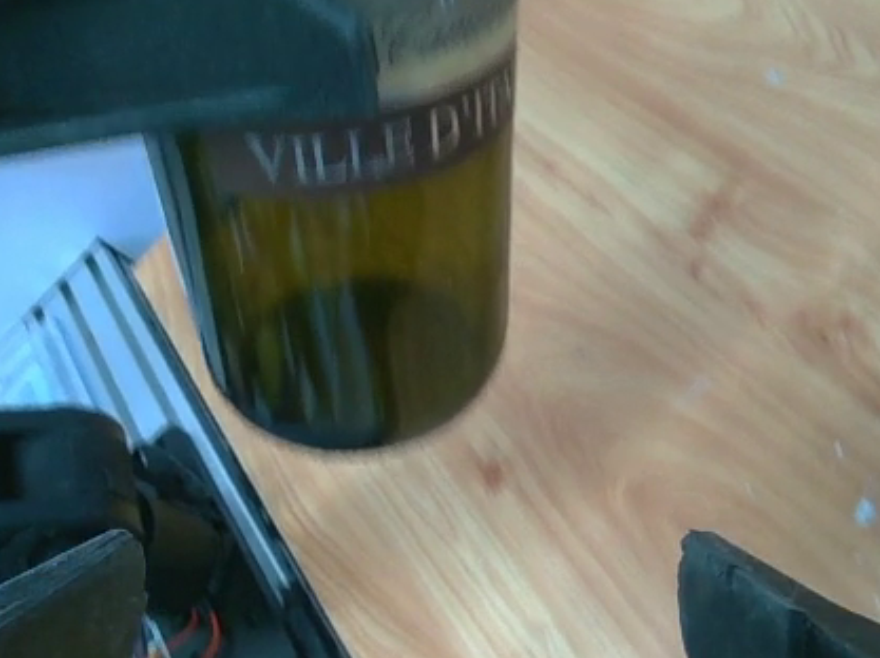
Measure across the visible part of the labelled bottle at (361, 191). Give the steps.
True span: about 6.2 cm
Edges: (175, 186), (508, 196)
Span in the image = sqrt((508 - 175)^2 + (196 - 186)^2) = 333 px
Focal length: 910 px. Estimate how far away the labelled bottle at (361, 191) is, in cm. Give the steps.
Depth = focal length * true span / span in the image = 910 * 6.2 / 333 = 16.9 cm
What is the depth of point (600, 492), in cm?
42.7
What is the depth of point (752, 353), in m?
0.414
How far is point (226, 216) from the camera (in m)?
0.162
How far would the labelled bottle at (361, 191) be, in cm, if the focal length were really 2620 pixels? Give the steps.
Depth = focal length * true span / span in the image = 2620 * 6.2 / 333 = 48.8 cm
